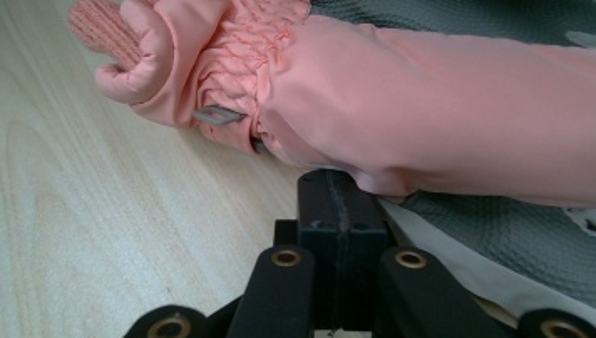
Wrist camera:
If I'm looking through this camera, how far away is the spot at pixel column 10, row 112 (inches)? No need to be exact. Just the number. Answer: 6
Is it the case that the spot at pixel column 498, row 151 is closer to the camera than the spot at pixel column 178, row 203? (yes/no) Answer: Yes.
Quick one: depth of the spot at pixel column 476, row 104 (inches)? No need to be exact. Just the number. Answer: 3
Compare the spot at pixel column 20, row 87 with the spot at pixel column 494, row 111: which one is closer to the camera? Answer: spot at pixel column 494, row 111
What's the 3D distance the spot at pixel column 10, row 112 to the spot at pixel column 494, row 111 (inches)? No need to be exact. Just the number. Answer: 7
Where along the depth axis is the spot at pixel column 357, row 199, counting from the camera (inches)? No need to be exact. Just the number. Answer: 3
